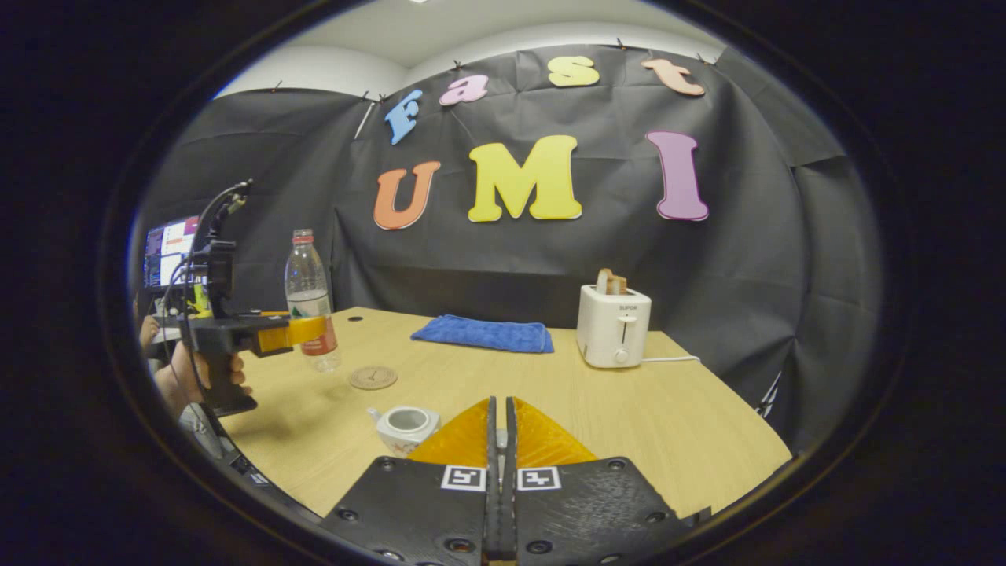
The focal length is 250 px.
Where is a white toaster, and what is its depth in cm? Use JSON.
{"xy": [614, 336], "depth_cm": 43.1}
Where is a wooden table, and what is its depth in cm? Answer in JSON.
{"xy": [644, 424], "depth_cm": 25.6}
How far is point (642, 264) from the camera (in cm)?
58.4
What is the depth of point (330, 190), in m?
0.921
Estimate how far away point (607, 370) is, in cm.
44.4
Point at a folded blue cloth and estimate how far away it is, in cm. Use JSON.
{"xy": [483, 333], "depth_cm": 62.3}
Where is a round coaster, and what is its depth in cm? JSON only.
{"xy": [372, 378], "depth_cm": 37.9}
